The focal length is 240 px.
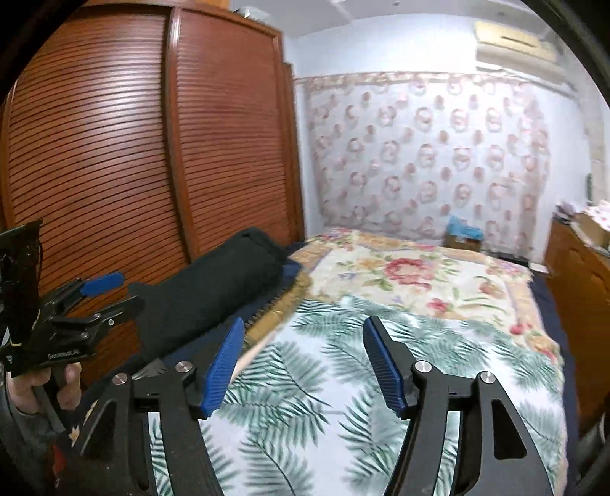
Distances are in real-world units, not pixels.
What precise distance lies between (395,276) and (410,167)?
1182 mm

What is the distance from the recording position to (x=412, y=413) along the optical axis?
0.06m

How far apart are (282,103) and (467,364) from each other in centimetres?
140.6

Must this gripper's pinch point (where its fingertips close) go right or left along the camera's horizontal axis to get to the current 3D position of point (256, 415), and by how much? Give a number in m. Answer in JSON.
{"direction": "left", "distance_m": 0.062}

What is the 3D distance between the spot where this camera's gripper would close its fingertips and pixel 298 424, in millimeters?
192

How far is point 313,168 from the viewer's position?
2178 millimetres

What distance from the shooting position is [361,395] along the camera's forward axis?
265mm

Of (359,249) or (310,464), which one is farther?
(359,249)

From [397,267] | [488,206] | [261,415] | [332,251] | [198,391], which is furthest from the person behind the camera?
[488,206]

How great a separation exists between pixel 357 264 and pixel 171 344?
99.7cm

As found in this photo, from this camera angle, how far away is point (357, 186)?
2030 millimetres

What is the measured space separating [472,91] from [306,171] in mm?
1759

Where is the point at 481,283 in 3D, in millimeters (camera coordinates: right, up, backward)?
(840, -107, -889)

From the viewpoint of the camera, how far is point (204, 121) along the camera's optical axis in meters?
0.77

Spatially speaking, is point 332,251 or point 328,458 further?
point 332,251

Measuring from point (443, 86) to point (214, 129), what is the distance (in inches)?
68.82

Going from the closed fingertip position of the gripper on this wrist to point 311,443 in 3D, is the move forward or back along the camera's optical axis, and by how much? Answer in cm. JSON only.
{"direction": "forward", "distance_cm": 8.0}

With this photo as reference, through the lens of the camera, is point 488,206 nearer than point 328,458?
No

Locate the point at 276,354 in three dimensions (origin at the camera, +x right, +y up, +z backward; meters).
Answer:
(-0.044, -0.147, -0.352)

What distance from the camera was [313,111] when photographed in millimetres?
1898

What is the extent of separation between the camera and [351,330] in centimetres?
38.5

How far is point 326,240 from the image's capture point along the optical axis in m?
1.39

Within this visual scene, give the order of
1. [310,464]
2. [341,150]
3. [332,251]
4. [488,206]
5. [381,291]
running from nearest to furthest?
[310,464] → [381,291] → [332,251] → [488,206] → [341,150]

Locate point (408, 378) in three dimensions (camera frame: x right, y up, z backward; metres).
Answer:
(0.039, -0.043, -0.074)

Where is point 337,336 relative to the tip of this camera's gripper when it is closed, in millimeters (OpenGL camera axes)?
(54, -88, -245)

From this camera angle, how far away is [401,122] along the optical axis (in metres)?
1.58

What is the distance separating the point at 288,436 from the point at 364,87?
87.85 inches
